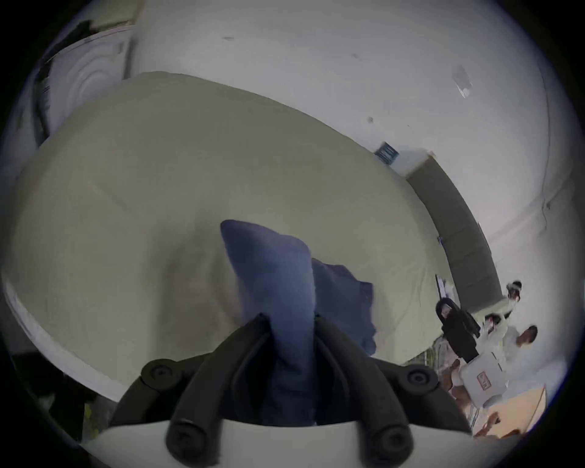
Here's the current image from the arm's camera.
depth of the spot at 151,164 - 25.9cm.
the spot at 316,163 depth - 53.3cm.
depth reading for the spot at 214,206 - 28.8cm.
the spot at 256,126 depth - 49.6cm.
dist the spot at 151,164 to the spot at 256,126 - 36.2cm.
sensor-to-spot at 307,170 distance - 48.2cm.
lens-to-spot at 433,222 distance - 87.2cm.
